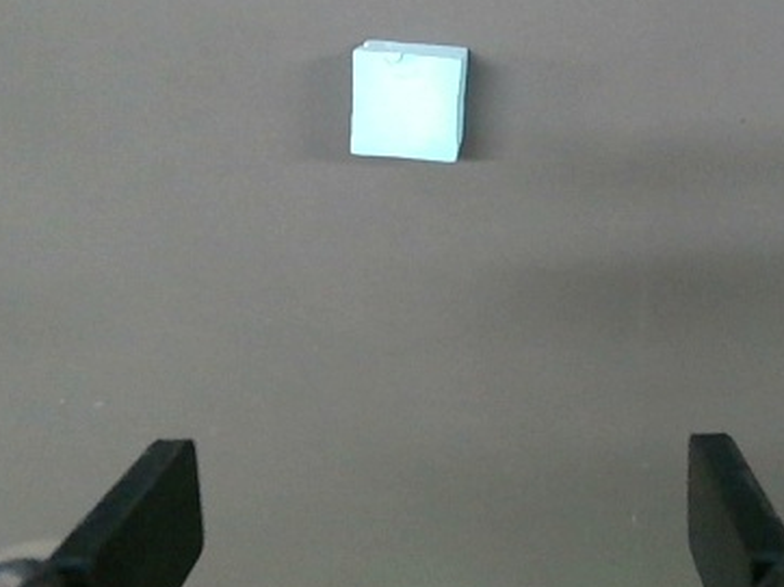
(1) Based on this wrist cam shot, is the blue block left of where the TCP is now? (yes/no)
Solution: yes
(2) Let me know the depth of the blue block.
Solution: Measured from the camera, the blue block is 470 mm away.
